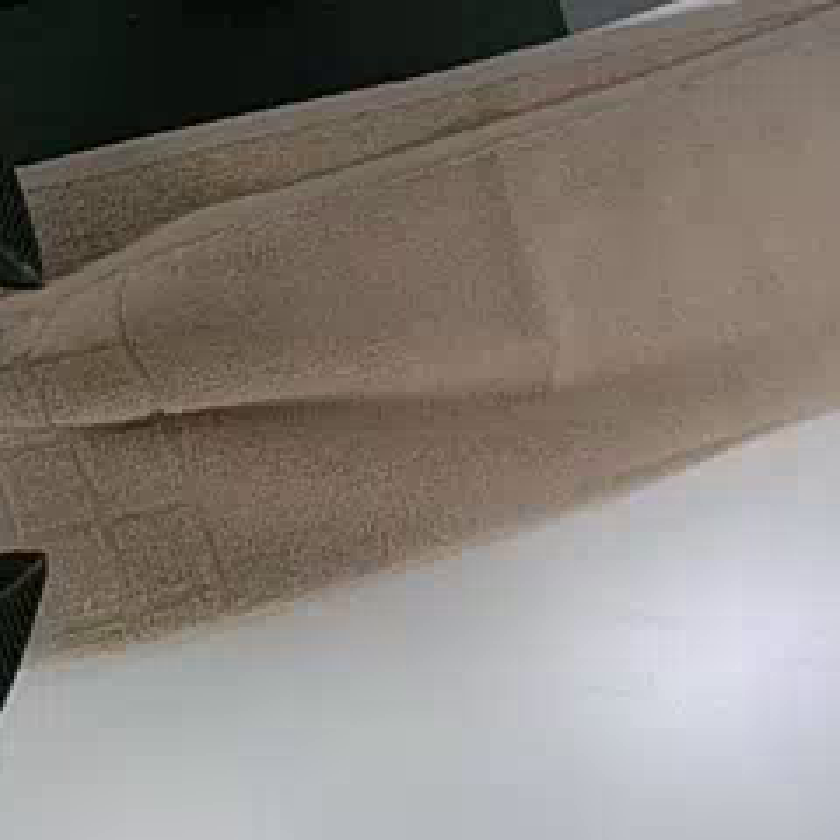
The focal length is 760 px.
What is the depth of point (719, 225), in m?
0.300
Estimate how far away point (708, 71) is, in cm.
30.0
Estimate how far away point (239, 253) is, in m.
0.255
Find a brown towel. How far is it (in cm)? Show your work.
Location: (439, 299)
Edges: (441, 80), (555, 509)
Size in the image = sqrt((555 - 441)^2 + (509 - 80)^2) = 444 px
Real size: about 16.5 cm
Distance = focal length * real size / size in the image = 760 * 16.5 / 444 = 28.2 cm
